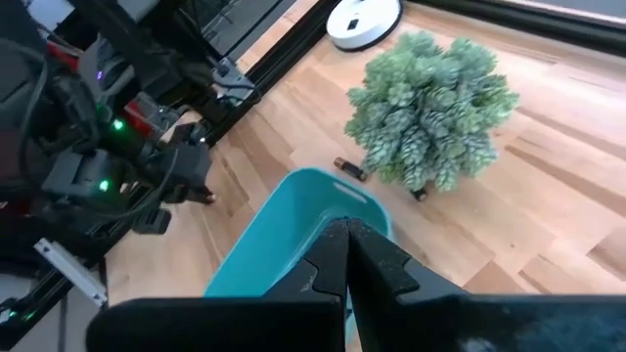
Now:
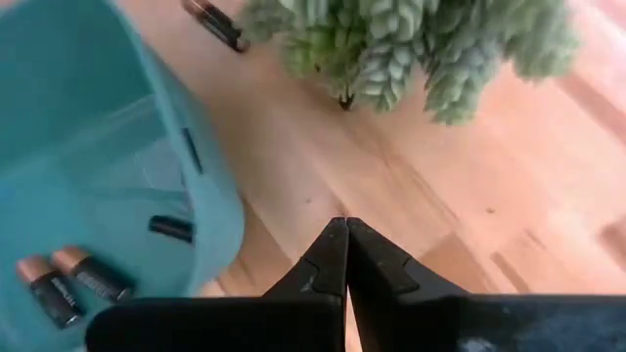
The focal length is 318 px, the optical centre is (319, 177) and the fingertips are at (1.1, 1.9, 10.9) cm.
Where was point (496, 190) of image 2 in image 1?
[514, 233]
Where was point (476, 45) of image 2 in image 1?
[446, 160]
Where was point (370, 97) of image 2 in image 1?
[411, 184]
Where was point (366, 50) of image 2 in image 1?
[407, 169]
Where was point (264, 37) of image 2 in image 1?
[372, 171]
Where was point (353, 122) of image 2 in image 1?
[424, 207]
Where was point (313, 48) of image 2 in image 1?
[388, 171]
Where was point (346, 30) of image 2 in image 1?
[399, 163]
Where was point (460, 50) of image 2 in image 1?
[440, 163]
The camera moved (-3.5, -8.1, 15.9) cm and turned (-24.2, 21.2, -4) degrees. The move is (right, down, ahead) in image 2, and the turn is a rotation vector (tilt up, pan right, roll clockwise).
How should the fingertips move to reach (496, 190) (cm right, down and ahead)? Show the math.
Same point in image 1: (514, 233)
Lens distortion: small
Corrected for the turn = (514, 233) rotated by (24.2, -21.2, 4) degrees = (378, 105)
Disparity in x = 378 - 496 = -118 px
Pixels from centre = 378 - 319 = 59 px
Depth = (focal length * move right - pixels from centre * move ahead) / disparity = (318 * (-3.5) - 59 * 15.9) / (-118) = (-1113 - 938.1) / (-118) = -2051.1 / (-118) = 17.4 cm
Right of the camera = (x - centre x) * depth / focal length = (496 - 319) * 17.4 / 318 = 9.7 cm
Down from the camera = (y - centre y) * depth / focal length = (190 - 177) * 17.4 / 318 = 0.7 cm
Offset = (right, down, depth) - fingertips = (9.7, 0.7, 17.4) - (1.1, 1.9, 10.9) = (8.6, -1.2, 6.5) cm
Between the fingers? no
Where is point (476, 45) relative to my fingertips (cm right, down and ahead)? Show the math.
Same point in image 1: (446, 160)
Lens distortion: small
Corrected for the turn = (446, 160) rotated by (24.2, -21.2, 4) degrees = (333, 25)
Disparity in x = 333 - 476 = -143 px
Pixels from centre = 333 - 319 = 14 px
Depth = (focal length * move right - pixels from centre * move ahead) / disparity = (318 * (-3.5) - 14 * 15.9) / (-143) = (-1113 - 222.6) / (-143) = -1335.6 / (-143) = 9.3 cm
Right of the camera = (x - centre x) * depth / focal length = (476 - 319) * 9.3 / 318 = 4.6 cm
Down from the camera = (y - centre y) * depth / focal length = (45 - 177) * 9.3 / 318 = -3.9 cm
Offset = (right, down, depth) - fingertips = (4.6, -3.9, 9.3) - (1.1, 1.9, 10.9) = (3.5, -5.8, -1.6) cm
Between the fingers? no
